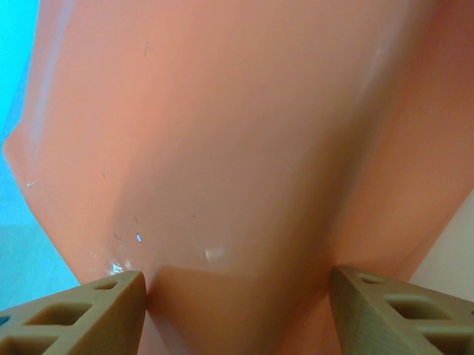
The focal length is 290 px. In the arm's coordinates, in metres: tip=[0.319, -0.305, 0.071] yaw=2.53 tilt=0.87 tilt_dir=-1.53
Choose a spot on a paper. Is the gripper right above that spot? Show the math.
Paper: at (237, 132)
Where the gripper would land: (236, 280)
Offset right in the picture ≈ 0.011 m
Offset up in the picture ≈ 0.043 m
Picture right, in the arm's axes = (cos(yaw), sin(yaw)) = (cos(2.53), sin(2.53)) = (-0.819, 0.574)
Picture up, in the arm's axes = (-sin(yaw), cos(yaw)) = (-0.574, -0.819)
Move = offset right × picture right + offset up × picture up = 0.011 × (-0.819, 0.574) + 0.043 × (-0.574, -0.819) = (-0.034, -0.029) m
Goal = tip + move = (0.319, -0.305) + (-0.034, -0.029) = (0.285, -0.334) m
Distance to move = √((-0.034)² + (-0.029)²) = 0.045 m
Lined up (within 0.02 m)? 0.045 ≥ 0.02, so no
